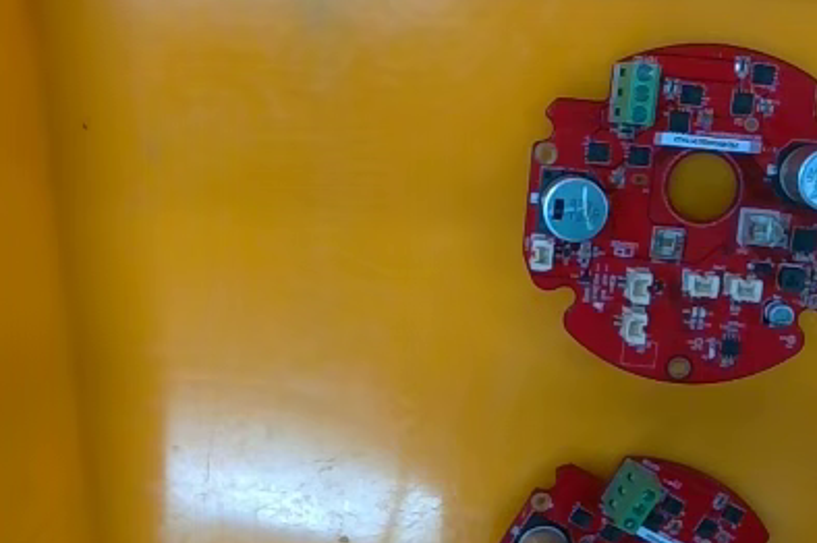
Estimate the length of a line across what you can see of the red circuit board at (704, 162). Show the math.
True size ≈ 9.0 cm
Edge pixels: (681, 379), (718, 45)
Size in pixels = √((718 - 681)² + (379 - 45)²) = 336 px
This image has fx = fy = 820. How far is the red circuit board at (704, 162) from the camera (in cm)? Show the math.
Distance from the camera = focal length · true size / size in pixels = 820 · 9.0 / 336 = 22.0 cm
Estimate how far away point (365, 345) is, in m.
0.243
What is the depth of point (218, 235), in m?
0.235
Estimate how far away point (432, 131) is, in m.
0.222
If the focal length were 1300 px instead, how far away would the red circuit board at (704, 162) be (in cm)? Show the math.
Distance from the camera = focal length · true size / size in pixels = 1300 · 9.0 / 336 = 34.8 cm
